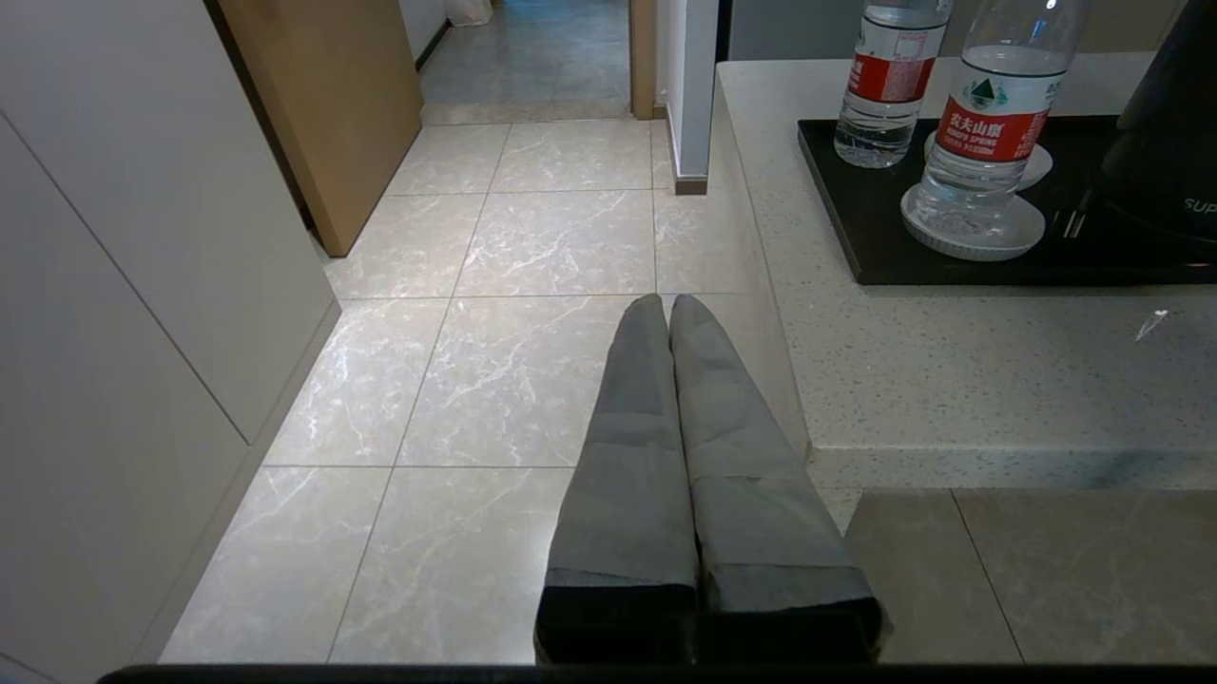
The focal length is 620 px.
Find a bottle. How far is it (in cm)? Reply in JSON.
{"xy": [901, 31], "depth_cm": 48.2}
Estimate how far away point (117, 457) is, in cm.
101.3
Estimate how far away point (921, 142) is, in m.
0.59
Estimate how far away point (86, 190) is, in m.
0.97
